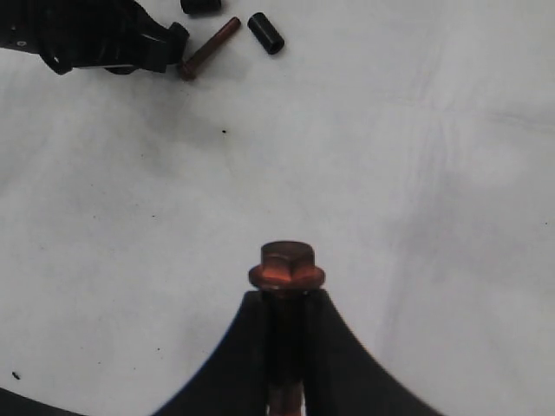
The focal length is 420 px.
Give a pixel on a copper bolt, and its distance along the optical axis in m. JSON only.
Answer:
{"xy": [286, 267], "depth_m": 0.101}

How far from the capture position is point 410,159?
36.0 cm

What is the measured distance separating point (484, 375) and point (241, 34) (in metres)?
0.353

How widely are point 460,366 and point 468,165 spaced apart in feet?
0.514

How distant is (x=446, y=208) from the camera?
0.348 m

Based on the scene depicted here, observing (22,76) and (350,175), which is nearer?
(350,175)

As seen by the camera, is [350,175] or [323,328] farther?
[350,175]

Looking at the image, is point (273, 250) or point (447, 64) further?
point (447, 64)

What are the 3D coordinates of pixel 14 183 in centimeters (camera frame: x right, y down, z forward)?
(-24.6, -0.6, 39.7)

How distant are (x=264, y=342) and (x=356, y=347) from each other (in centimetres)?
1.9

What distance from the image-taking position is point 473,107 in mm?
365

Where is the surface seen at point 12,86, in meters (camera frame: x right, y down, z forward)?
(-0.264, -0.102, 0.423)

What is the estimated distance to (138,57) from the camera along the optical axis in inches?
12.36

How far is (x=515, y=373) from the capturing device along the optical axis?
0.315m

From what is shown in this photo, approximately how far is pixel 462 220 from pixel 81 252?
1.053ft

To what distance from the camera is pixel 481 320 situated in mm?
325

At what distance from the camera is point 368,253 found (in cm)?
34.6

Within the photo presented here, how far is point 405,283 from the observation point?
13.28 inches
